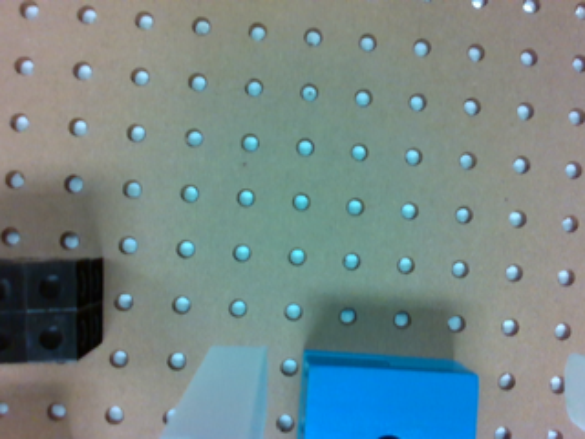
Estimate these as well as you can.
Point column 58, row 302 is 3.8 cm above the tabletop.
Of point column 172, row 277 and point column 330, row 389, point column 330, row 389 is higher.
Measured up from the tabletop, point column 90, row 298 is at 2.0 cm.
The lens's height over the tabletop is 25.7 cm.
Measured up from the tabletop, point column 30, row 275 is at 3.8 cm.
